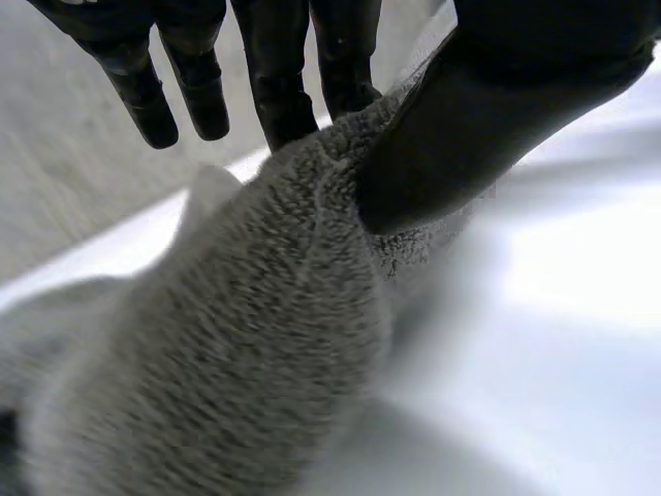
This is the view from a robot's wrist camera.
Input: What's the depth to the spot at (191,127) in m? Just the number.
Output: 0.722
Input: i need the depth for the spot at (46,64)
I need it in m. Just the number.
Output: 0.565
Input: How far away does the spot at (17,245) sit from the point where this was shot in m? Just the number.
Output: 0.561
Input: Depth-wise, the spot at (247,88) or the spot at (20,29): which comes first?
Output: spot at (20,29)
Input: From the camera, how far is the spot at (169,175) in m? Just the number.
Output: 0.706
Input: does the camera sit more than 1 m from the spot at (123,179)
Return a boolean.
Output: false
Input: how far apart the spot at (46,64) and the spot at (169,175)
I need it in m. Just the number.
Output: 0.225
